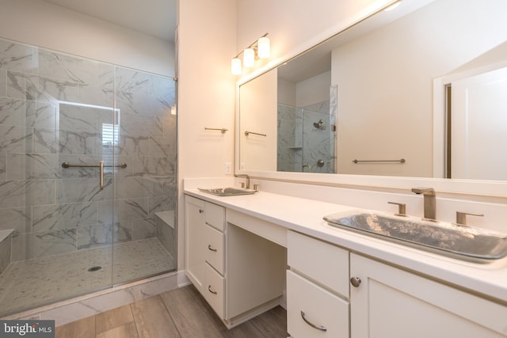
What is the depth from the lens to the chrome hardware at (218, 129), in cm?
215.9
